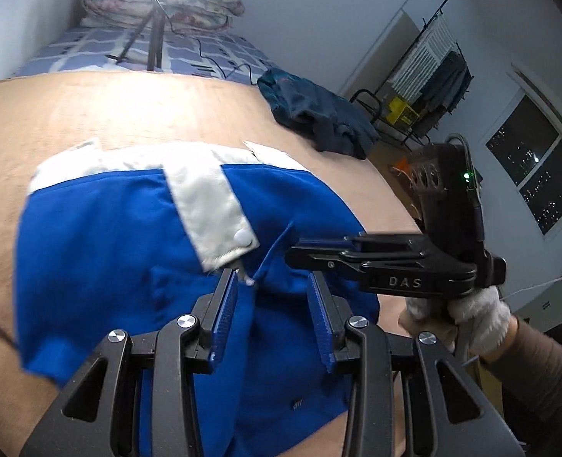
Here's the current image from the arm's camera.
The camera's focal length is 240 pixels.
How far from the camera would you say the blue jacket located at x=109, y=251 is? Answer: 13 centimeters.
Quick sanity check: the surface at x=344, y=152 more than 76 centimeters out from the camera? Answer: No.
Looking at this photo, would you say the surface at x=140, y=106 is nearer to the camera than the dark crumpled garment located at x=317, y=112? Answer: Yes.
